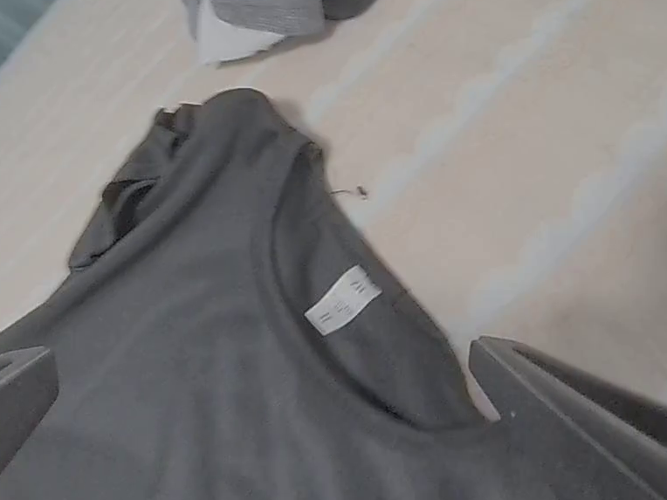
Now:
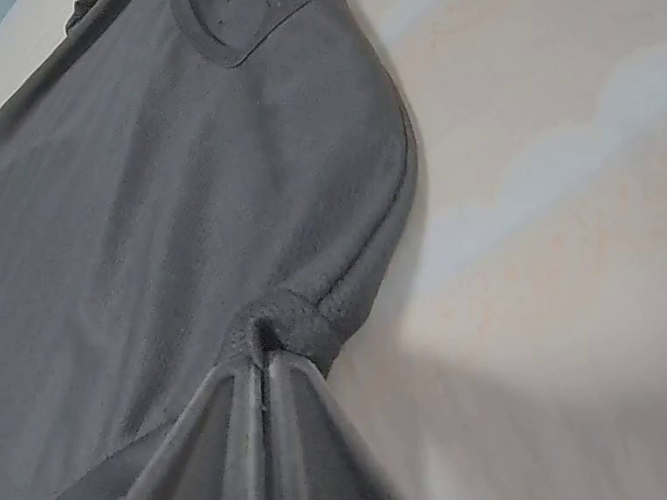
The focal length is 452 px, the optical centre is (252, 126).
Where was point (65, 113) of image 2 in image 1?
[102, 410]
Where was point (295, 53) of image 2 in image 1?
out of view
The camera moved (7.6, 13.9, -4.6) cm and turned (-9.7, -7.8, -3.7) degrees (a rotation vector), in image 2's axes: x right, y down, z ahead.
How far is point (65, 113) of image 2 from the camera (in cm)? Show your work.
Match in image 1: (102, 410)
Lens distortion: too large to triangulate
Depth by eye ~ 33.4 cm
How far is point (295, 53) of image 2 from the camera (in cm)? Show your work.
Match in image 1: out of view, so can't triangulate
Depth by eye ~ 16.3 cm
